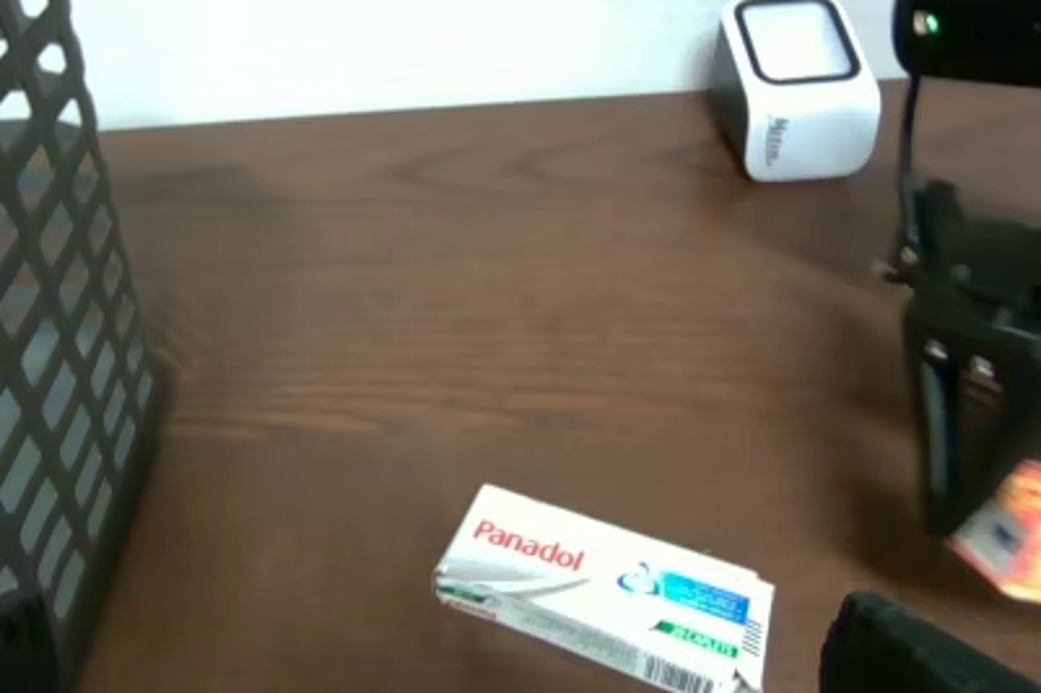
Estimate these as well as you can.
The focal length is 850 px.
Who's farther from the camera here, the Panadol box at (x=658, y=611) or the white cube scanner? The white cube scanner
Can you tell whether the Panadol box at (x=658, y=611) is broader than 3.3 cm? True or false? True
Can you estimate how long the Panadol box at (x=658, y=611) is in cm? 12.7 cm
